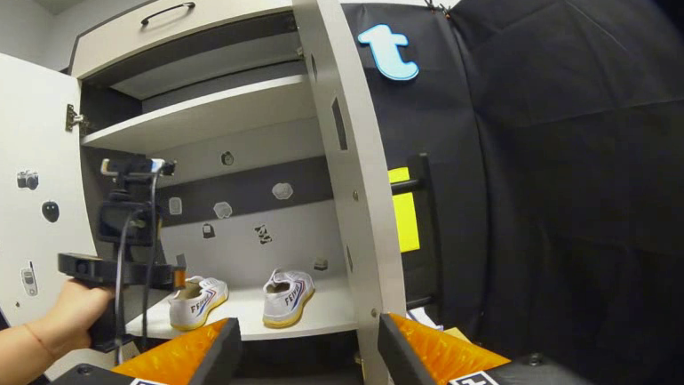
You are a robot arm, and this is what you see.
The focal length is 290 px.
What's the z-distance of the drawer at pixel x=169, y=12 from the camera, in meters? About 0.375 meters
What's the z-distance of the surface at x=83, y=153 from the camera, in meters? About 0.390 meters
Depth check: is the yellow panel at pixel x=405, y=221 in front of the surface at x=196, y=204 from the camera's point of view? Nope
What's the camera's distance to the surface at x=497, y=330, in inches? About 36.9 inches
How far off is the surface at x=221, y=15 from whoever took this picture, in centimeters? About 38.8 centimeters
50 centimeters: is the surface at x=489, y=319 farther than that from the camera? Yep
